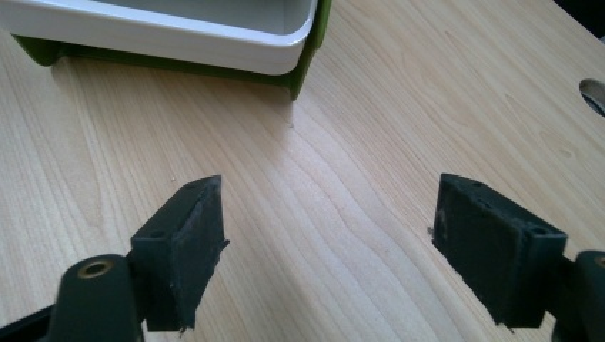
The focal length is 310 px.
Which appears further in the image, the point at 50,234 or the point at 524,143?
the point at 524,143

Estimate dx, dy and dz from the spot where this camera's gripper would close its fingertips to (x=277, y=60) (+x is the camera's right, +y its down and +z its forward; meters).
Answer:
(-0.020, -0.056, 0.027)

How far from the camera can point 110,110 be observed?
17.3 centimetres

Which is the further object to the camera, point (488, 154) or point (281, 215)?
point (488, 154)

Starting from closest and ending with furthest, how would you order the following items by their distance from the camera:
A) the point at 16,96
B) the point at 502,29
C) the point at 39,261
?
the point at 39,261
the point at 16,96
the point at 502,29

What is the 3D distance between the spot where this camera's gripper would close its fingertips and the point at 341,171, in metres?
0.079

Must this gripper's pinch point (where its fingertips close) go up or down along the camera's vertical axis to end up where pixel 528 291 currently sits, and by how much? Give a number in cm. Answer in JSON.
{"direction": "down", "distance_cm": 2.0}

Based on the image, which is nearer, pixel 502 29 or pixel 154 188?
pixel 154 188

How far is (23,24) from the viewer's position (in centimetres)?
12.5

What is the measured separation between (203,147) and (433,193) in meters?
0.144

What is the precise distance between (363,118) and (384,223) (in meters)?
0.073

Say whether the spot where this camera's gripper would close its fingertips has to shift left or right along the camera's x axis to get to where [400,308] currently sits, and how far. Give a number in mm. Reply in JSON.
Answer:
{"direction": "right", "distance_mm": 42}

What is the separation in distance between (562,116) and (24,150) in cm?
37.8

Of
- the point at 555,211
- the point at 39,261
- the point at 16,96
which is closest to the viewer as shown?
the point at 39,261

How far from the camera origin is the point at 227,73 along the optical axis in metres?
0.199

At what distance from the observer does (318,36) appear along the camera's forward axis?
0.136 meters

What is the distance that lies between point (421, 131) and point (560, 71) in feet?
0.614

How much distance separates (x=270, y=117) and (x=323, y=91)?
1.76 inches

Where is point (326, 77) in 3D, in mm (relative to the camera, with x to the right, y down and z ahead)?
(17, -66, 221)

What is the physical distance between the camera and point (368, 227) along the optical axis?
0.177 metres

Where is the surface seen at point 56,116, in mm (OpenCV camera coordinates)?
(-132, -29, 165)

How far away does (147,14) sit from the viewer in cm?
12.3

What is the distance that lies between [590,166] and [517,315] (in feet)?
0.816

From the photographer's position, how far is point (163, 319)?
6.9cm

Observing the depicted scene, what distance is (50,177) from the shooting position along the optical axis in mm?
151

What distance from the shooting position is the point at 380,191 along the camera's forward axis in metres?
0.189

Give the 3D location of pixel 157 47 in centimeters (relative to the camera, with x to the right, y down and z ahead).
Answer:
(-6.3, -5.4, 13.4)
